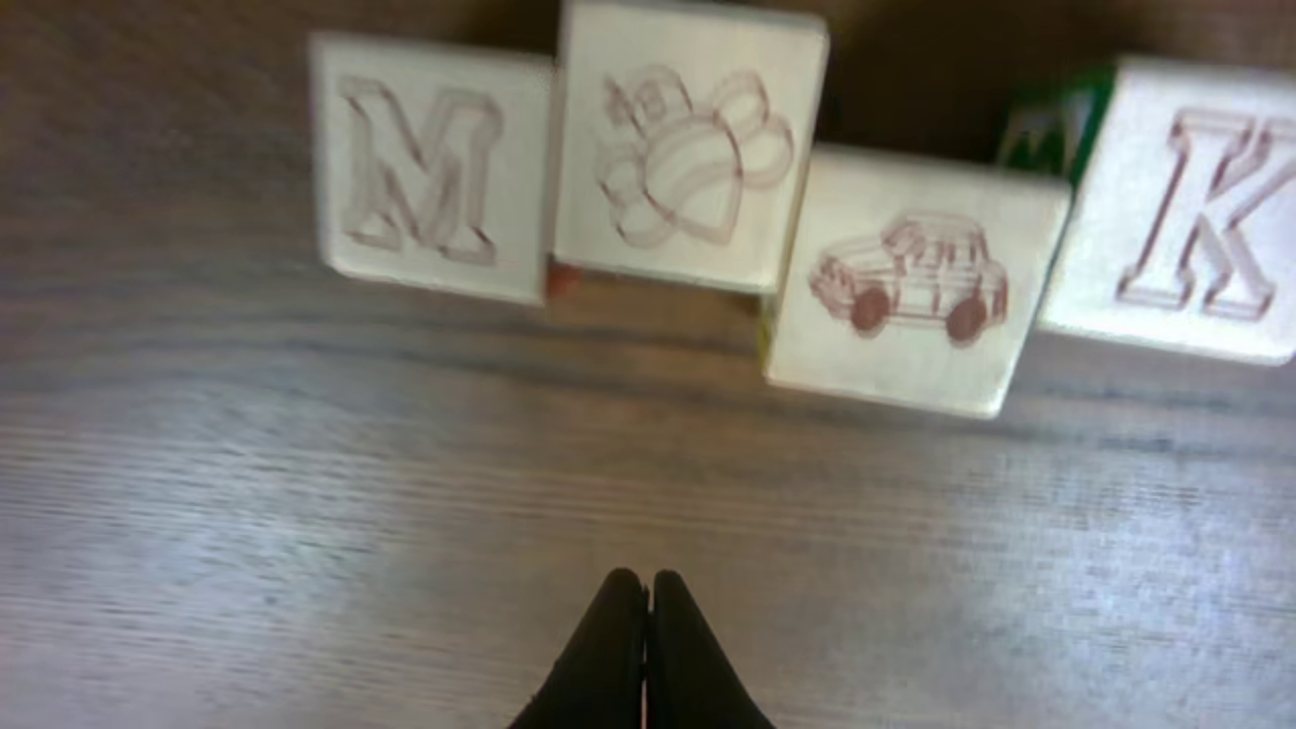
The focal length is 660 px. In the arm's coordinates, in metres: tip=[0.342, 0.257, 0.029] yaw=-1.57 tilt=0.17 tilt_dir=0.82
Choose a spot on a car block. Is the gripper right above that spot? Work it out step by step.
Car block: at (916, 284)
Spot straight below the gripper: (664, 485)
Gap right in the image ≈ 0.033 m
Gap up in the image ≈ 0.047 m
Image right, in the arm's axes = (cos(yaw), sin(yaw)) = (cos(-1.57), sin(-1.57)) = (0.001, -1.000)
Image up, in the arm's axes = (-sin(yaw), cos(yaw)) = (1.000, 0.001)
Move = gap right × image right + gap up × image up = 0.033 × (0.001, -1.000) + 0.047 × (1.000, 0.001) = (0.047, -0.033) m
Target = tip + move = (0.342, 0.257) + (0.047, -0.033) = (0.389, 0.224) m
Distance to move = √(0.047² + (-0.033)²) = 0.057 m
Lined up (within 0.02 m)? 0.057 ≥ 0.02, so no
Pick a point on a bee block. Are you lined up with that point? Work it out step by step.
Bee block: at (691, 138)
Spot straight below the gripper: (664, 485)
Gap right in the image ≈ 0.005 m
Gap up in the image ≈ 0.063 m
Image right, in the arm's axes = (cos(yaw), sin(yaw)) = (cos(-1.57), sin(-1.57)) = (0.001, -1.000)
Image up, in the arm's axes = (-sin(yaw), cos(yaw)) = (1.000, 0.001)
Move = gap right × image right + gap up × image up = 0.005 × (0.001, -1.000) + 0.063 × (1.000, 0.001) = (0.063, -0.005) m
Target = tip + move = (0.342, 0.257) + (0.063, -0.005) = (0.405, 0.252) m
Distance to move = √(0.063² + (-0.005)²) = 0.063 m
Lined up (within 0.02 m)? 0.063 ≥ 0.02, so no
